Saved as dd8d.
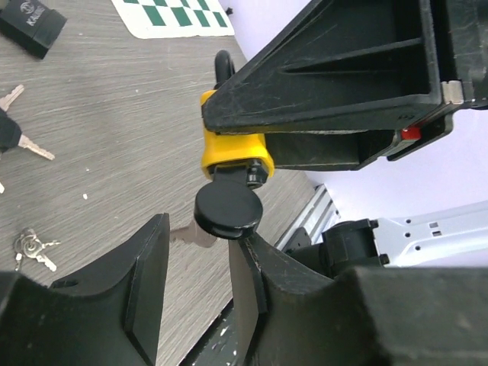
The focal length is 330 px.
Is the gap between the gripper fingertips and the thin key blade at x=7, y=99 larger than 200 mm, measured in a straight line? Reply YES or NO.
YES
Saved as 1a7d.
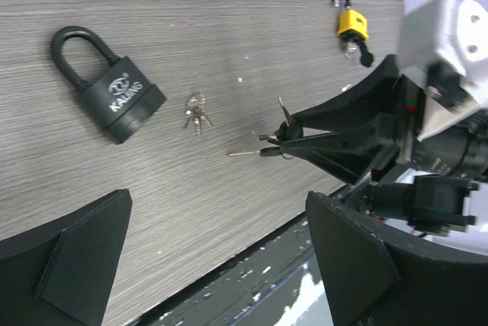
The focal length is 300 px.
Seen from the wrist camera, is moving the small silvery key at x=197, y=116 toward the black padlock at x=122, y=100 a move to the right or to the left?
left
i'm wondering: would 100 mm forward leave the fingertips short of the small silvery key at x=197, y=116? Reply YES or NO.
YES
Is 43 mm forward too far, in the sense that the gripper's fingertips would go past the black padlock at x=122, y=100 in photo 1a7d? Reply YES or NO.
NO
